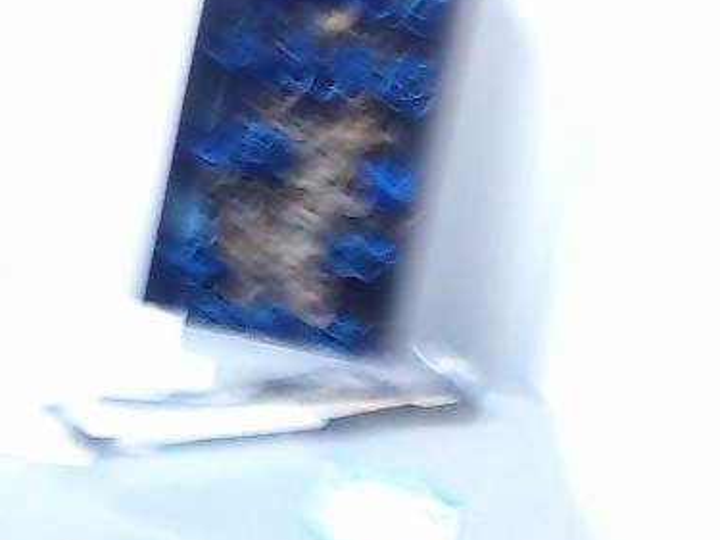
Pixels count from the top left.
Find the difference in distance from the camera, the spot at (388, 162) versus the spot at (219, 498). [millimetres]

The spot at (388, 162) sits 389 millimeters further back.

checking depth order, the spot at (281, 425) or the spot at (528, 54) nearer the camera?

The spot at (281, 425), I think.

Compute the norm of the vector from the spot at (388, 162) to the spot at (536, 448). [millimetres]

Roughly 336 millimeters in a straight line.

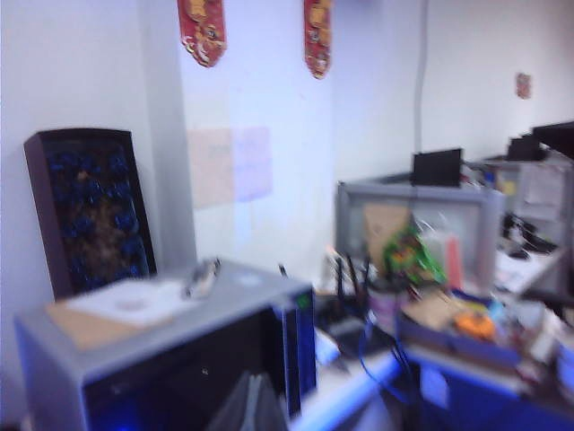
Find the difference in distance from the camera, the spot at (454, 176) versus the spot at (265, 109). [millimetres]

The spot at (454, 176) sits 814 millimeters further back.

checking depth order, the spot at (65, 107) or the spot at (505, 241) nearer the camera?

The spot at (65, 107), I think.

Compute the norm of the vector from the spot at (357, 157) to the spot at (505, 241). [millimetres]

Roughly 963 millimeters in a straight line.

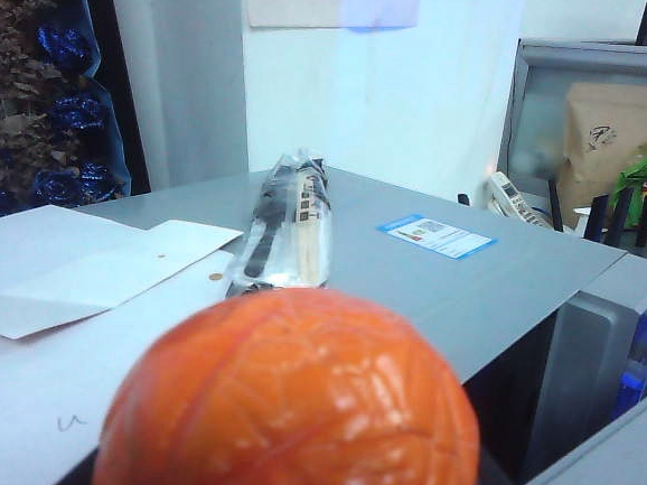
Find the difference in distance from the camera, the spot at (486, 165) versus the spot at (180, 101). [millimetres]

The spot at (486, 165) sits 322 millimeters further back.

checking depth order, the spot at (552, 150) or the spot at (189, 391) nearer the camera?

The spot at (189, 391), I think.

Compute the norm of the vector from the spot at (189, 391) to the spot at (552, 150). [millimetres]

Roughly 1164 millimeters in a straight line.

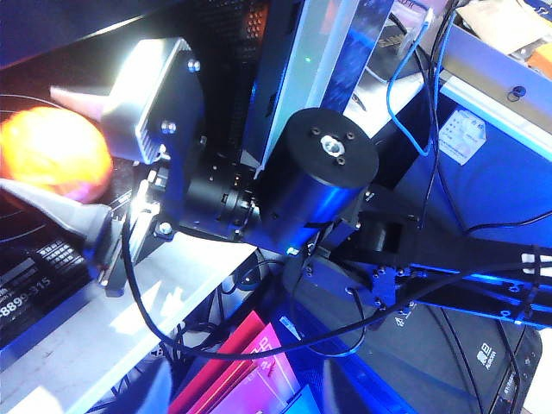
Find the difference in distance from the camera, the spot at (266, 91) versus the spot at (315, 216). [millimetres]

The spot at (266, 91) sits 83 millimeters further back.

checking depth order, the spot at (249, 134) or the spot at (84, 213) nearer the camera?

The spot at (84, 213), I think.

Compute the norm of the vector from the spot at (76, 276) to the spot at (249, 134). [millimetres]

Roughly 184 millimeters in a straight line.

